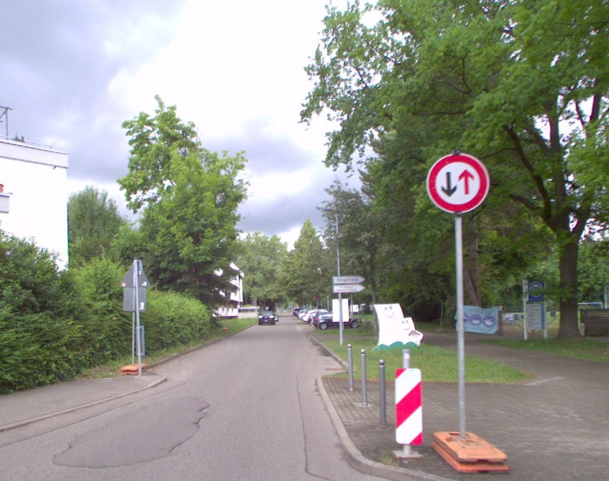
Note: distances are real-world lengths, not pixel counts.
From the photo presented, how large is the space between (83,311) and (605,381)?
40.6 feet

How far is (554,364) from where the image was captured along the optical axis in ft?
48.5

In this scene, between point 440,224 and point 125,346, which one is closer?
point 125,346

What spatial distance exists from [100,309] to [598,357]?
16.0 meters

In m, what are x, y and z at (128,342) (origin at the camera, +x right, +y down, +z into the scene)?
(-5.47, 3.06, 13.69)

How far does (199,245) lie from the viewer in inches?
1078

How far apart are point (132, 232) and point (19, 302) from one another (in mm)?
20284

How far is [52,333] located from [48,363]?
68 cm

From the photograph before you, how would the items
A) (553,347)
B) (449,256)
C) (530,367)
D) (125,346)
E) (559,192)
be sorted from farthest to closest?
(449,256) > (559,192) > (553,347) > (530,367) > (125,346)

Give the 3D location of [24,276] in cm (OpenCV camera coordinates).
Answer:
(-585, 69, 910)

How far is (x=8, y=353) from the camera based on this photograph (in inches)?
324

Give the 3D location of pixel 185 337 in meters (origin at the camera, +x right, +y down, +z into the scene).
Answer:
(-5.25, 4.08, 19.58)

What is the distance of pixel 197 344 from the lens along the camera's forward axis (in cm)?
2145

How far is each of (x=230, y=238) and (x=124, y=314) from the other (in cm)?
1639

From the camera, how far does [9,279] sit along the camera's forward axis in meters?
8.94

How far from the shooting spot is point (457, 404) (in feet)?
25.9

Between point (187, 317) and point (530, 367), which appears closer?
point (530, 367)

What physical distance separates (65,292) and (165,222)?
16632mm

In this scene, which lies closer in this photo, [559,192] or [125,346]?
[125,346]

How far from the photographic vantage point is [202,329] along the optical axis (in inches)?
944

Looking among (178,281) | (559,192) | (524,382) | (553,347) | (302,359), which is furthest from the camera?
(178,281)

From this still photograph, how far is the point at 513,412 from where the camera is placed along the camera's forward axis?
7.35m

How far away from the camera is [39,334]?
364 inches
